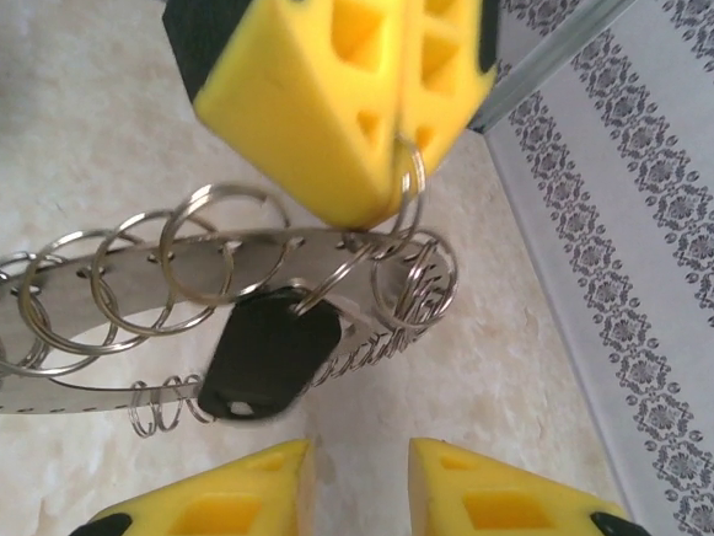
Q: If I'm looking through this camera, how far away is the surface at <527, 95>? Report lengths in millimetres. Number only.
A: 852
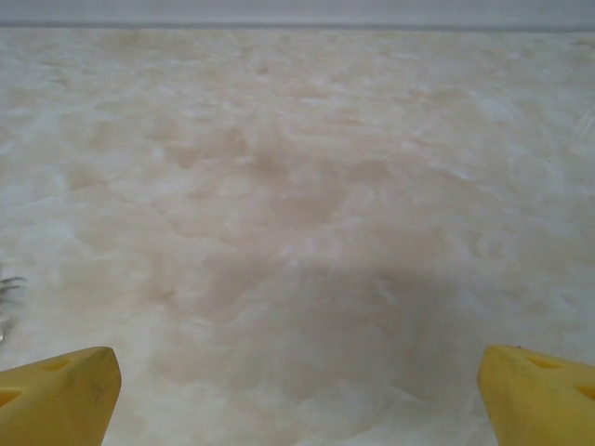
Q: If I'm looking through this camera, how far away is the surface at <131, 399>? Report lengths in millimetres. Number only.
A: 210
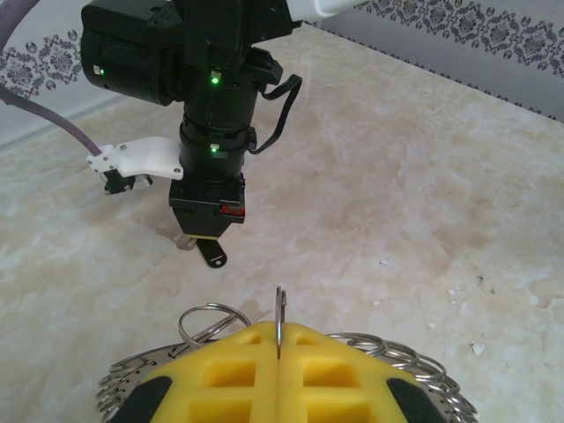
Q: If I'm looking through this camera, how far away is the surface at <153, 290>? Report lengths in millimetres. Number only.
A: 351
